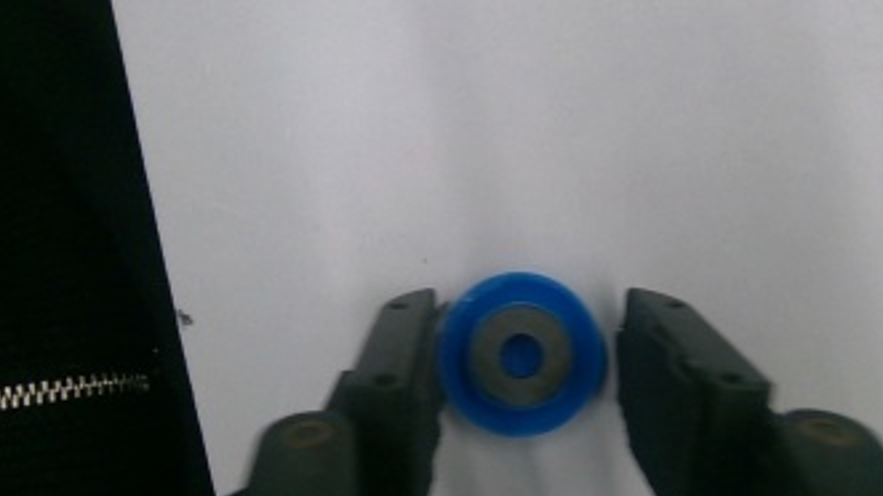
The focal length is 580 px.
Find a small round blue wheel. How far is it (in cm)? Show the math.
Position in the image: (521, 348)
Edges: (462, 298), (577, 413)
Apparent size = √((577 − 462)² + (413 − 298)²) = 163 px
True size ≈ 2.8 cm
Depth = focal length × true size ÷ apparent size = 580 × 2.8 ÷ 163 = 10.0 cm
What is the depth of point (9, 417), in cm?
14.1
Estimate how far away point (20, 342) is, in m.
0.145
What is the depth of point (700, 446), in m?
0.069
